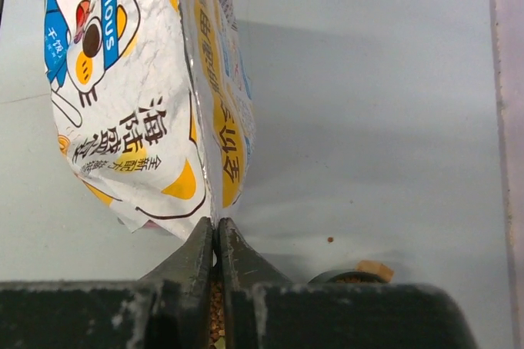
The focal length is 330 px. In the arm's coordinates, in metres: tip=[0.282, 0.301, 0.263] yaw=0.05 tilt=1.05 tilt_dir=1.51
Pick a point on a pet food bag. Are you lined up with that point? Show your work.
Pet food bag: pixel (147, 74)
Going straight down, the gripper lands at: (177, 231)
Gap right in the picture: about -0.033 m
Gap up in the picture: about 0.087 m
Picture right, in the arm's axes = (cos(yaw), sin(yaw)) = (cos(0.05), sin(0.05)) = (0.999, 0.050)
Picture up, in the arm's axes = (-sin(yaw), cos(yaw)) = (-0.050, 0.999)
Move = gap right * picture right + gap up * picture up = -0.033 * (0.999, 0.050) + 0.087 * (-0.050, 0.999) = (-0.037, 0.085) m
Goal = tip + move = (0.282, 0.301) + (-0.037, 0.085) = (0.245, 0.386) m
Distance to move = sqrt((-0.037)^2 + 0.085^2) = 0.093 m
Lined up (within 0.02 m)? 0.093 >= 0.02, so no
